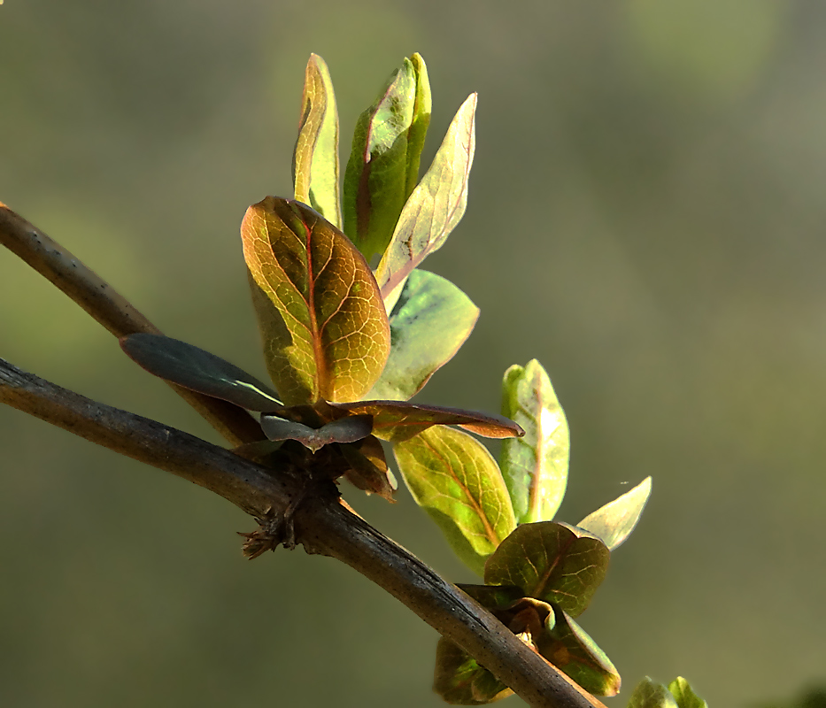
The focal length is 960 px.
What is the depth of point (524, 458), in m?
0.108
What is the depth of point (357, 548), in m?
0.083
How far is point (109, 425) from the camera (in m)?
0.082
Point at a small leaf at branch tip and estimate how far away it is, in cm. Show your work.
Location: (433, 202)
Endpoints: (385, 296), (475, 96)
Size in pixels = sqrt((475 - 385)**2 + (296 - 96)**2) = 219 px
True size ~ 2.1 cm
Distance = focal length * true size / size in pixels = 960 * 2.1 / 219 = 9.2 cm
